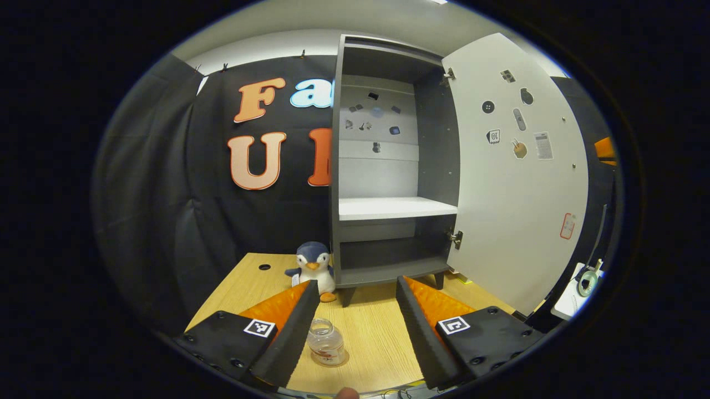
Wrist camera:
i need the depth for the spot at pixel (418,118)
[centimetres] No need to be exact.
66 cm
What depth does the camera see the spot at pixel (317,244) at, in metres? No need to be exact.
0.49 m
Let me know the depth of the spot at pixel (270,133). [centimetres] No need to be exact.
75 cm
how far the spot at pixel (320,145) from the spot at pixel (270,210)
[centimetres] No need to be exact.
43 cm
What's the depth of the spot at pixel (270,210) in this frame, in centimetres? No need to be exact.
80 cm
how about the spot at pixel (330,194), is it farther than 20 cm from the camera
Yep
